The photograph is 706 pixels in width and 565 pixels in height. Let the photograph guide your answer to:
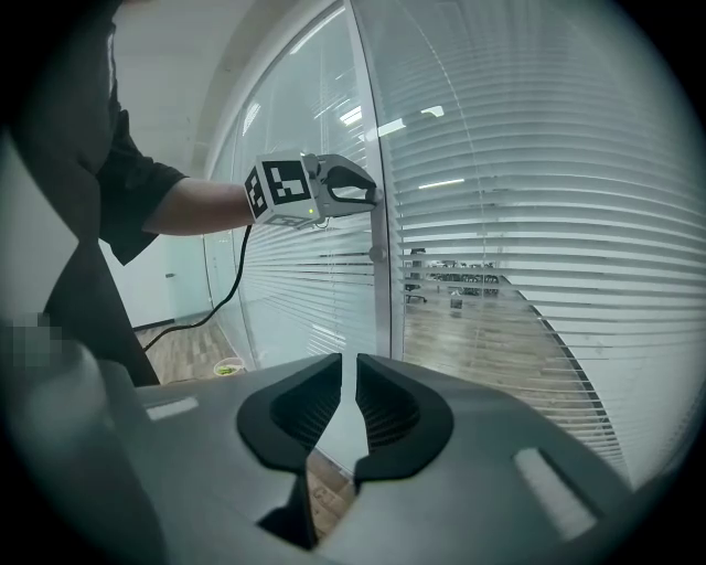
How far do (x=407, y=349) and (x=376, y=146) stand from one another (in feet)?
1.35

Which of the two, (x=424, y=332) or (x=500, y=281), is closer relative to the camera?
(x=500, y=281)

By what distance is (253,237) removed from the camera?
2.183 ft

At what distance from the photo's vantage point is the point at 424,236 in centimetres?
27.3

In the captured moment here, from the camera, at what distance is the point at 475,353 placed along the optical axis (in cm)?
24.3

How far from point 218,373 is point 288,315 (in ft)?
2.94

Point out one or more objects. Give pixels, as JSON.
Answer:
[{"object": "black cable", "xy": [234, 289]}]

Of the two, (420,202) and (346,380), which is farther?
(346,380)

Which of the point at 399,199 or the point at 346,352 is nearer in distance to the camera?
the point at 399,199

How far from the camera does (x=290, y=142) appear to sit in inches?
16.86

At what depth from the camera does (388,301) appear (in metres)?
0.32

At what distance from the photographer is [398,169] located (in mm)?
275

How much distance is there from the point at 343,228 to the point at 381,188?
120mm

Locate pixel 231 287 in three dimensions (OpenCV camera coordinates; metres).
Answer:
(-0.893, 0.070, 1.038)

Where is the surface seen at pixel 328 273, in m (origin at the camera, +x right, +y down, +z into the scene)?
(-0.067, -0.012, 0.409)

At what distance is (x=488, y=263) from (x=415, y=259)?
0.12 meters

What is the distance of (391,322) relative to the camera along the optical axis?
1.070ft

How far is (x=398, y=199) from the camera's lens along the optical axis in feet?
0.93
